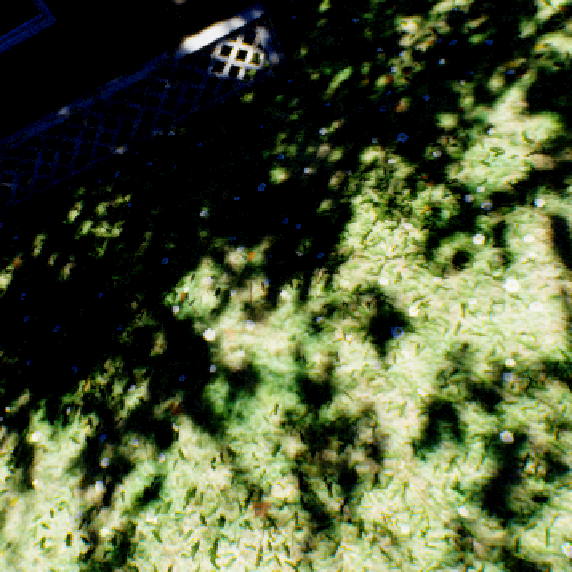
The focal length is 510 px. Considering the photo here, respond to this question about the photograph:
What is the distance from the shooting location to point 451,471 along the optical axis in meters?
3.90

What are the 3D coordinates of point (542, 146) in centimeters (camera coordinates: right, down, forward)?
(222, -128, 482)

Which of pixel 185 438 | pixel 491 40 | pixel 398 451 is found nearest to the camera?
pixel 398 451

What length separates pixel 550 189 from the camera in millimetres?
4624

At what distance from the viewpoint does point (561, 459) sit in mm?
3799

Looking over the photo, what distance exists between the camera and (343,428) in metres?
4.17

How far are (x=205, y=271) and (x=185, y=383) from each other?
1.11 m

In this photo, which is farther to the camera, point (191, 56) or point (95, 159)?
point (95, 159)

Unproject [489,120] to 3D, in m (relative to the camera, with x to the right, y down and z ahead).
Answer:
(1.90, -1.62, 5.09)

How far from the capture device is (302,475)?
4.08 metres

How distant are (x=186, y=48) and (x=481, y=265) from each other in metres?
3.64

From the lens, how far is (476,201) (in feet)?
15.6

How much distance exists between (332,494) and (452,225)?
2.37 m

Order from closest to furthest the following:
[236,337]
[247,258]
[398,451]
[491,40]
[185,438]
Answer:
1. [398,451]
2. [185,438]
3. [236,337]
4. [247,258]
5. [491,40]

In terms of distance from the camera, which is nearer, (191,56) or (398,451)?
(398,451)

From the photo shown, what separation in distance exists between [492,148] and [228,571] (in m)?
4.05

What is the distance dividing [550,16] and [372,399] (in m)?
4.35

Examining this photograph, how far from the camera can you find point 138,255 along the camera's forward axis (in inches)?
212

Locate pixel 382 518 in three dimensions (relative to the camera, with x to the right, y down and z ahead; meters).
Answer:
(0.57, 1.46, 3.79)

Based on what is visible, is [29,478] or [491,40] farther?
[491,40]

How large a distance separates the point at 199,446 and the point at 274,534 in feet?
2.77

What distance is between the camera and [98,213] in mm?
5871

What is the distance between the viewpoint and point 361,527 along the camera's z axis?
12.7ft
